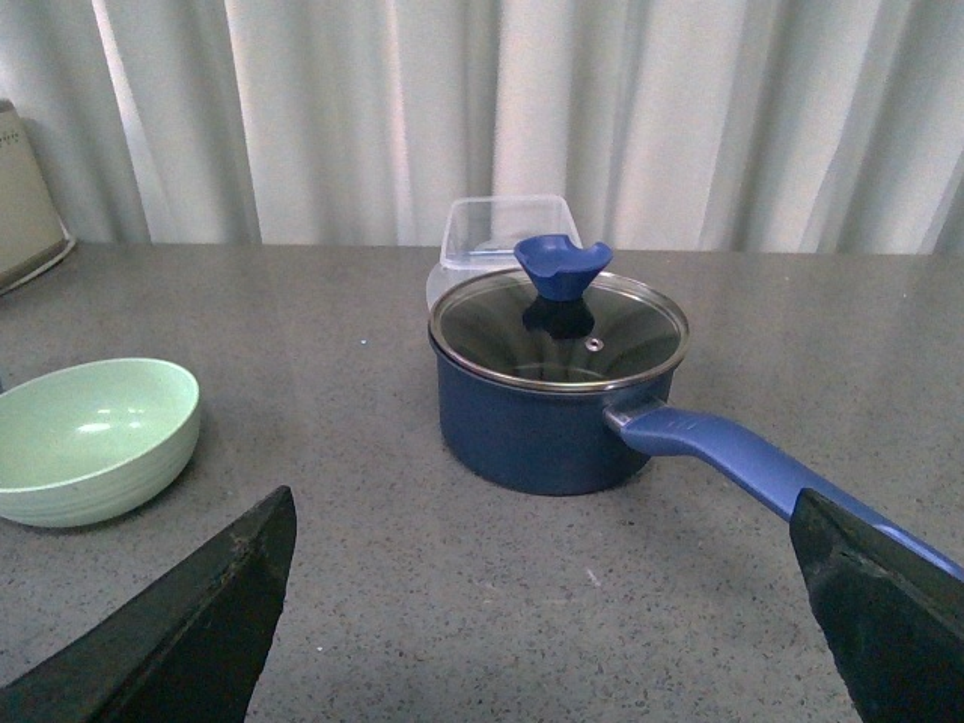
Q: Which side of the frame, left or right, holds the green bowl seen at <98, 436>?
1: left
2: right
A: 1
Q: Suppose a half-photo thumbnail must exclude the long blue handle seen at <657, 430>. Which half, right or left, should it show?
1: right
2: left
A: 2
Q: Would taping a card over the left half of the image leave the long blue handle mostly uncovered?
1: yes
2: no
A: 1
